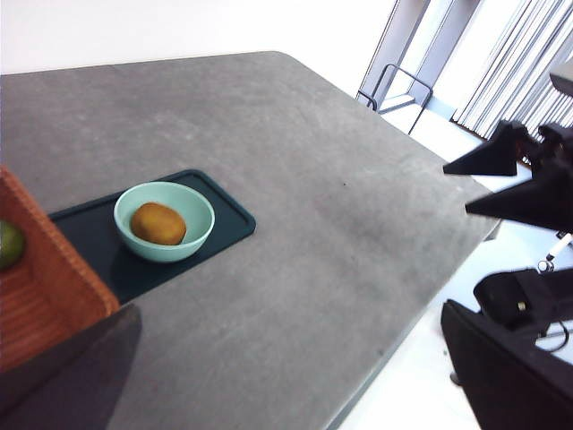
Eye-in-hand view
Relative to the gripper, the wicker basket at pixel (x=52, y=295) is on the left.
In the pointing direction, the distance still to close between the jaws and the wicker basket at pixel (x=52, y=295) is 0.268 meters.
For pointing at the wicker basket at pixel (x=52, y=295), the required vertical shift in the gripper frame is down.
